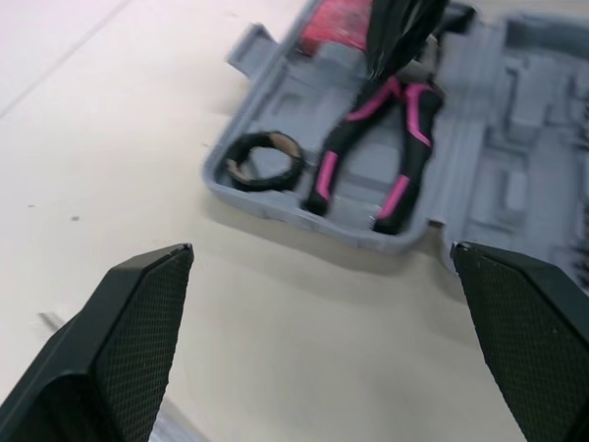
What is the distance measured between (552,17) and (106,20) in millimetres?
384

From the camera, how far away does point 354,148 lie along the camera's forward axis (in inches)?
9.22

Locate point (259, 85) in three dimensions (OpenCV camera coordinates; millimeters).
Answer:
(-24, -92, 265)

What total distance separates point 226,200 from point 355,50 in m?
0.146

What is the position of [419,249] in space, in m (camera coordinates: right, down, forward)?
(0.065, 0.015, 0.201)

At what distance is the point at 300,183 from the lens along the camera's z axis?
22.5cm

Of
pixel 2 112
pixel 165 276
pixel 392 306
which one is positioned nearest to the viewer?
pixel 165 276

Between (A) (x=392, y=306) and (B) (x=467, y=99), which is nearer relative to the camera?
(A) (x=392, y=306)

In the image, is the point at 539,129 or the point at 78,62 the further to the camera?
the point at 78,62

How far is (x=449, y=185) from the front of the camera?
207 mm

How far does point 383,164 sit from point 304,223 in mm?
63

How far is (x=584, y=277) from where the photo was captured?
17.5cm

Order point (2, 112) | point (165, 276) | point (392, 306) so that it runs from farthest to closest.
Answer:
1. point (2, 112)
2. point (392, 306)
3. point (165, 276)

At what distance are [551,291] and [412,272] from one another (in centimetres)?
12.9

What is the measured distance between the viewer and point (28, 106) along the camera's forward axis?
0.318 m

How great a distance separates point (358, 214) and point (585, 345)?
0.154 metres

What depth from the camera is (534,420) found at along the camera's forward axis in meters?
0.068

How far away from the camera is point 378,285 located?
0.636 ft

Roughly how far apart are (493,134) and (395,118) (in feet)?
0.187

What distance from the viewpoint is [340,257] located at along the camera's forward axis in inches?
8.06

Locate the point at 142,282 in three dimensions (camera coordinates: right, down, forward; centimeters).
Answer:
(-2.8, 1.1, 7.1)

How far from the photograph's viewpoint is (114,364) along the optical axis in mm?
60

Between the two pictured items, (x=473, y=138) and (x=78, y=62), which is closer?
(x=473, y=138)
